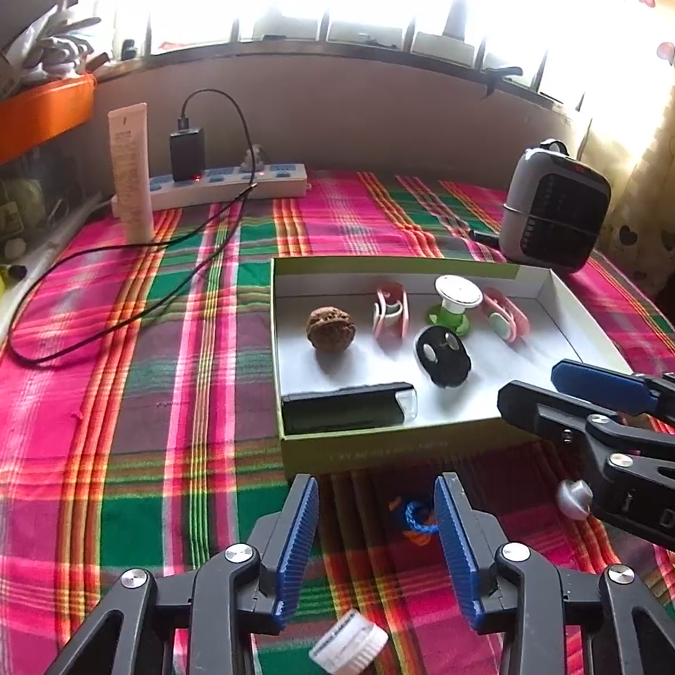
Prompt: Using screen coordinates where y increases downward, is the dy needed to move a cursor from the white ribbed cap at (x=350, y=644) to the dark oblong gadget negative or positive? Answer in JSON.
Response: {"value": "negative"}

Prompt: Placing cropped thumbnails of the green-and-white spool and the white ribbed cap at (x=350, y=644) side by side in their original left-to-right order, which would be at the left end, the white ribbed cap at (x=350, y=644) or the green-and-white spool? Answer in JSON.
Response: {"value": "the white ribbed cap"}

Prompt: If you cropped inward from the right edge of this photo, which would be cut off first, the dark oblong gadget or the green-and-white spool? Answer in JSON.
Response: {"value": "the green-and-white spool"}

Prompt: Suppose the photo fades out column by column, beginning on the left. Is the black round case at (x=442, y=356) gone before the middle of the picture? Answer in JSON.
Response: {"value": "no"}

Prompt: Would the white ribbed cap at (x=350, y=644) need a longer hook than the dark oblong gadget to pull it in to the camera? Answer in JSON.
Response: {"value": "no"}

